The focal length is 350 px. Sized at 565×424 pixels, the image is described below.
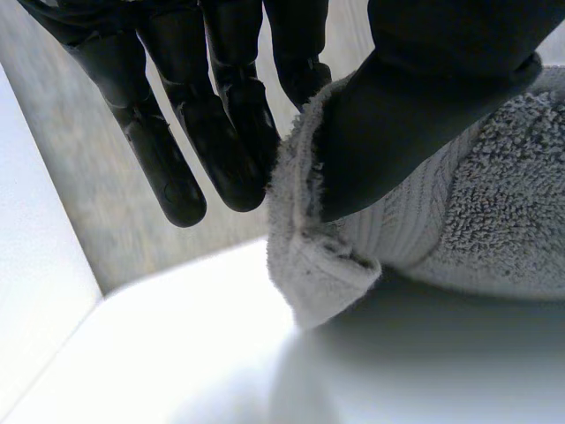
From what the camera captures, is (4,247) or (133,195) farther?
(133,195)

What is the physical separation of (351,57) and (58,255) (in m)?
0.566

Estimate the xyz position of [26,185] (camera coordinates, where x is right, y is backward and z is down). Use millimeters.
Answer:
(-346, -462, -39)

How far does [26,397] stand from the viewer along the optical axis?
33.7cm

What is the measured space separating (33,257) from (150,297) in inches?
6.10

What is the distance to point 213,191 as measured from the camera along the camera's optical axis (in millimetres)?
596

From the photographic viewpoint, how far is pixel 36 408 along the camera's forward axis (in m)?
0.312

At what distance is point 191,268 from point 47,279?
203 mm

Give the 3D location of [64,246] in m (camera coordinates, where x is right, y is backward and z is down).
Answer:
(-0.324, -0.510, 0.046)

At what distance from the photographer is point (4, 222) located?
15.65 inches

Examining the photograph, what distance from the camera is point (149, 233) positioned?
589mm

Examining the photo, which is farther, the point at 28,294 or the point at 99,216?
the point at 99,216

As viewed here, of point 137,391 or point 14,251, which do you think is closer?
point 137,391

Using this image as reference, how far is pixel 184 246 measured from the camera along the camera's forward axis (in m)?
0.604

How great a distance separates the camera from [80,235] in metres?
0.565

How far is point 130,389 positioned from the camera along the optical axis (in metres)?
0.300

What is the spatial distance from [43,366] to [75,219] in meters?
0.253

